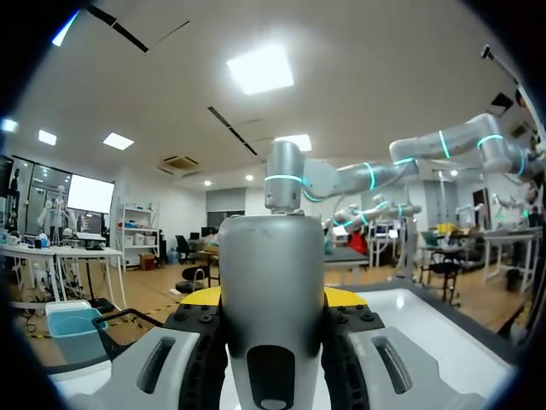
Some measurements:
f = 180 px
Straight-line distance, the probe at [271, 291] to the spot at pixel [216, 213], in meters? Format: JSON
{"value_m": 6.15}

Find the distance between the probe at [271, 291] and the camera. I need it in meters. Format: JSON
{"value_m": 0.07}

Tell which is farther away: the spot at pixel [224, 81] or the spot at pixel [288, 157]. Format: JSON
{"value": "spot at pixel [224, 81]"}

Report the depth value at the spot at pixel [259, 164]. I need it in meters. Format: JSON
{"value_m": 4.13}

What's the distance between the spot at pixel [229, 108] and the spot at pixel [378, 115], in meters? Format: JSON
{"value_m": 2.21}

